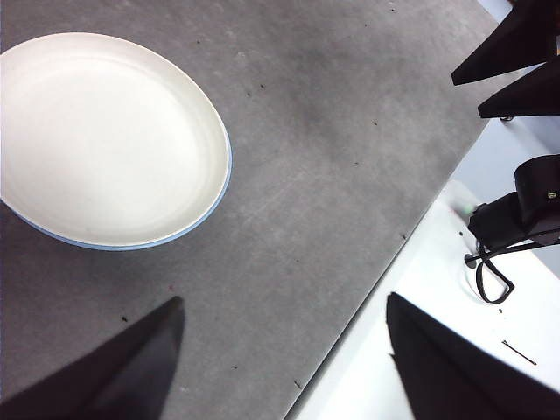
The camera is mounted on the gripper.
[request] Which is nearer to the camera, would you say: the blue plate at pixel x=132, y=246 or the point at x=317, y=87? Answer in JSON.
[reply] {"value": "blue plate at pixel x=132, y=246"}
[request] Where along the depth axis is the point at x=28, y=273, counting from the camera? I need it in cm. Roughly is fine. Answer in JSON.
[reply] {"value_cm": 30}
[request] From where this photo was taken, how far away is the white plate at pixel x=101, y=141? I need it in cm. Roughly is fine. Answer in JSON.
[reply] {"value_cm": 35}
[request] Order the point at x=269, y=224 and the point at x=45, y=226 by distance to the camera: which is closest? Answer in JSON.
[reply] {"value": "point at x=45, y=226"}
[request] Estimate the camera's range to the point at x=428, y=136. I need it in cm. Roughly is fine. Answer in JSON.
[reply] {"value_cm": 57}
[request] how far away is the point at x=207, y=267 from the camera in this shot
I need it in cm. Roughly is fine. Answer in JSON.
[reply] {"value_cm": 36}
